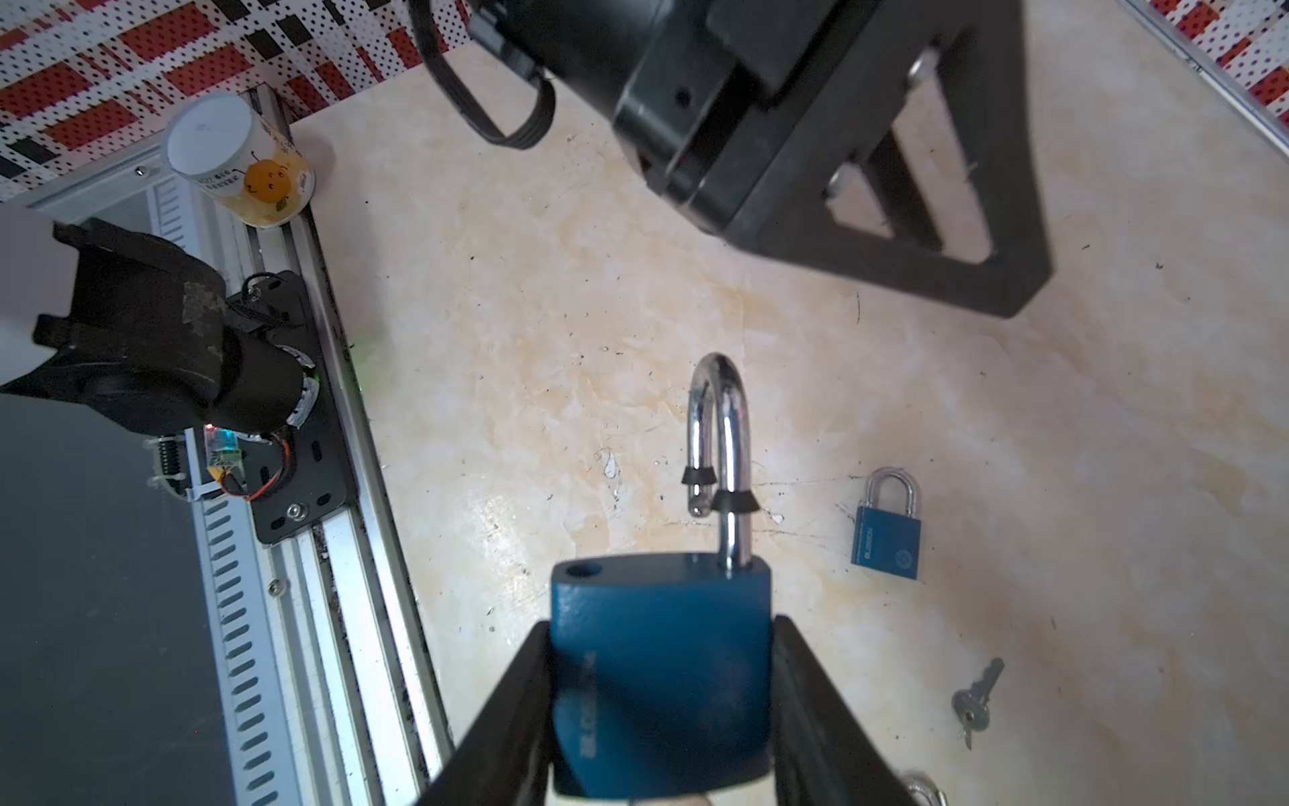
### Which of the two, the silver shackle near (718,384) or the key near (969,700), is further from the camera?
I think the key.

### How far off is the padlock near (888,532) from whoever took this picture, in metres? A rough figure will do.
It's 0.28 m away.

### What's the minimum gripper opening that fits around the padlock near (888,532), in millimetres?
Close to 39 mm.

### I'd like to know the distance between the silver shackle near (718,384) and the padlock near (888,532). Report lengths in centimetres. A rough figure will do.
It comes to 24 cm.

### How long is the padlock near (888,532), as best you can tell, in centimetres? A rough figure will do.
It's about 6 cm long.

